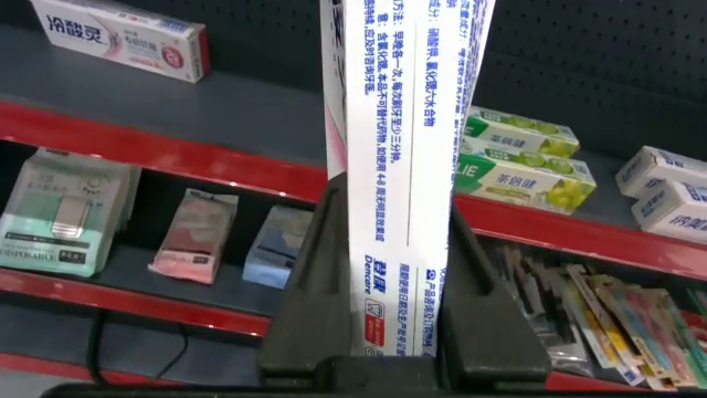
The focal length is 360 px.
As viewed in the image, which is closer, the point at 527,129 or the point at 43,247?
the point at 527,129

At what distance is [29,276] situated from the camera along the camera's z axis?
0.691 meters

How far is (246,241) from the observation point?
796 millimetres

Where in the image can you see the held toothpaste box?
[403,111]

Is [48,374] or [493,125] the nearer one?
[493,125]

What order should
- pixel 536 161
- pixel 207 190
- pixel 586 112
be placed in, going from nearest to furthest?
pixel 536 161 → pixel 586 112 → pixel 207 190

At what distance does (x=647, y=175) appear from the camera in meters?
0.436

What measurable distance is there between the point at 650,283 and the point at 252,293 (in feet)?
3.053

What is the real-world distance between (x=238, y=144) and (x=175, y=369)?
88.2 cm

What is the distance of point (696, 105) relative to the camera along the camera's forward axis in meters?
0.611

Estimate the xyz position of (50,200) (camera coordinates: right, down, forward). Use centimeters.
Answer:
(-55.9, 0.4, 68.6)

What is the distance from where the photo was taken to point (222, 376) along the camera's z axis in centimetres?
99.8

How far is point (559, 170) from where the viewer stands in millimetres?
376

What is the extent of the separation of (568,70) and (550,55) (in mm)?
41

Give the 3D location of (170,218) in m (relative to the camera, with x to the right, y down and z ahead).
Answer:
(-0.387, 0.043, 0.796)

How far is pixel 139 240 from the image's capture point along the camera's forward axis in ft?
2.504

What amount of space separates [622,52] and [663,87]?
4.10 inches

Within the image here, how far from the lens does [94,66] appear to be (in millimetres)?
450
